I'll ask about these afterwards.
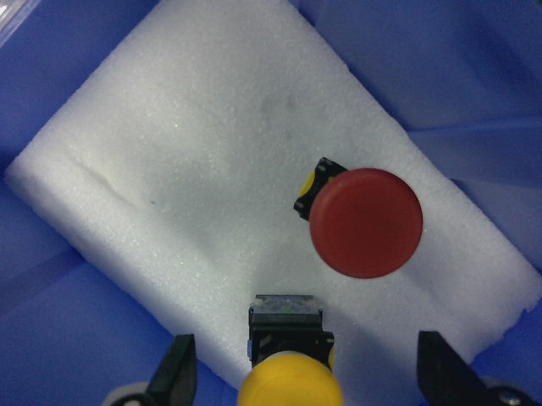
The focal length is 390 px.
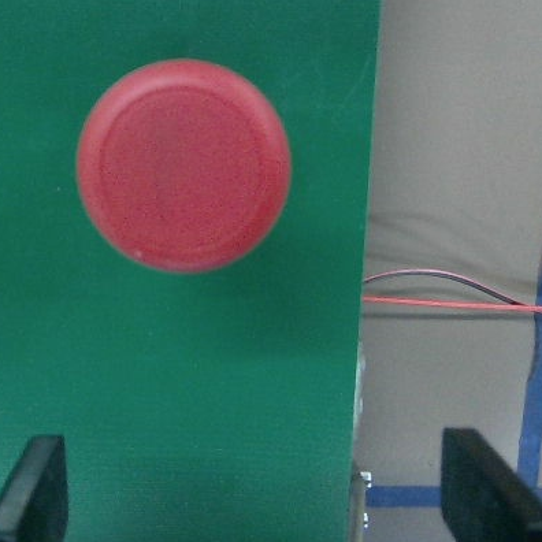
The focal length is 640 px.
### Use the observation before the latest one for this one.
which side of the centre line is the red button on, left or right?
right

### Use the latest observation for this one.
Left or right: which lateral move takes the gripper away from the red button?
right

